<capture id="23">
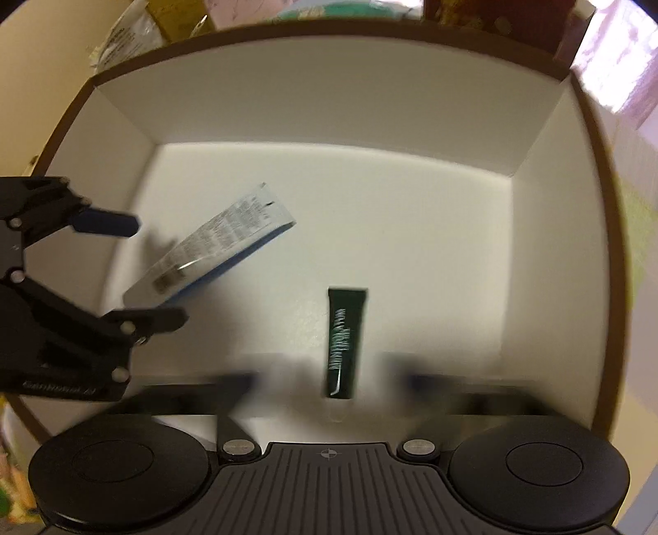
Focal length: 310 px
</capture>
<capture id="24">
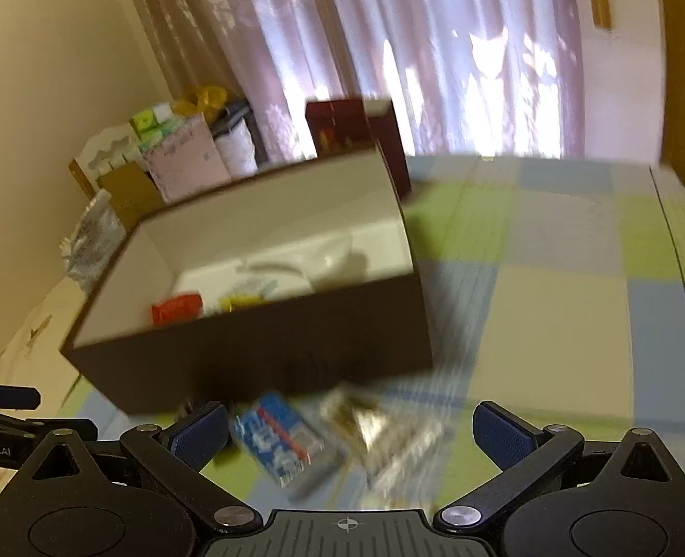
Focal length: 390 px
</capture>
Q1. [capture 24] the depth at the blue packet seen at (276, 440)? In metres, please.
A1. 0.282

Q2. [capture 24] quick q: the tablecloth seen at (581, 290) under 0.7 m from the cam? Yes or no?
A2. yes

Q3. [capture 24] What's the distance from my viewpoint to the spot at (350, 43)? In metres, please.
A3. 1.305

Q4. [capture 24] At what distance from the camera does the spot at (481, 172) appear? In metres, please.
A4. 0.563

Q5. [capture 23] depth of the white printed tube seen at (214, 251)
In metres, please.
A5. 0.207

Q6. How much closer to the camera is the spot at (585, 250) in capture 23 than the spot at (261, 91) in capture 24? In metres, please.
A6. 1.499

